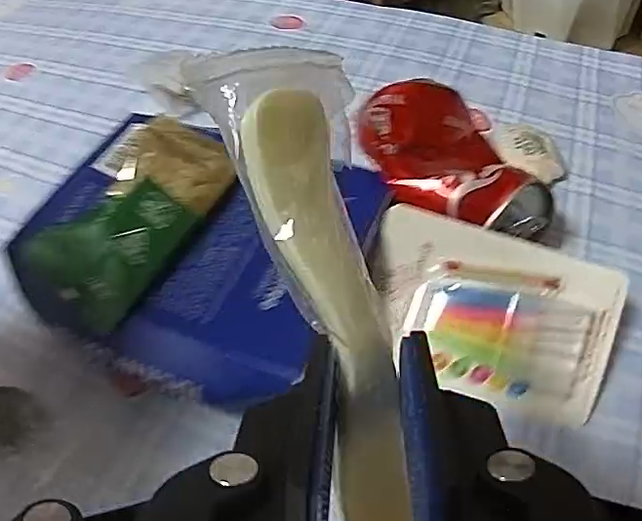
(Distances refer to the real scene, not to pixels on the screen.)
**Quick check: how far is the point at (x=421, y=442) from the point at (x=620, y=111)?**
369 millimetres

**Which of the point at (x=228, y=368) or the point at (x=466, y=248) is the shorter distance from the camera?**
the point at (x=228, y=368)

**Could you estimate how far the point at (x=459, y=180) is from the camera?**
250 millimetres

